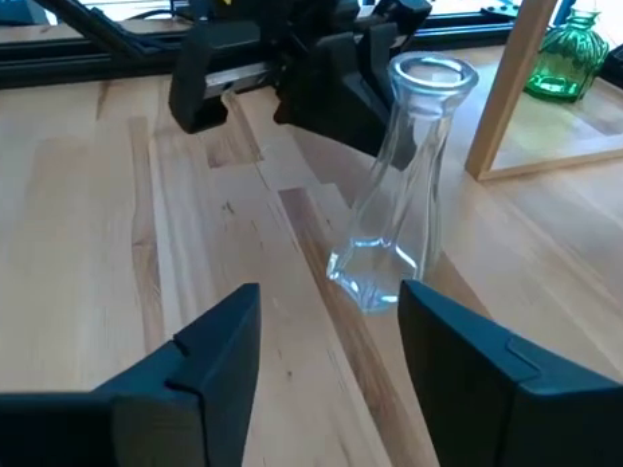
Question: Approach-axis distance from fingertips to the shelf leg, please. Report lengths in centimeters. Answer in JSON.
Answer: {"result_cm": 20.2}

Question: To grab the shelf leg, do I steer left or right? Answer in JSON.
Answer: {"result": "right"}

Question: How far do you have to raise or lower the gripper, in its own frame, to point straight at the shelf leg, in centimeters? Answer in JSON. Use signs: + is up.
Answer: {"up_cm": 4.7}

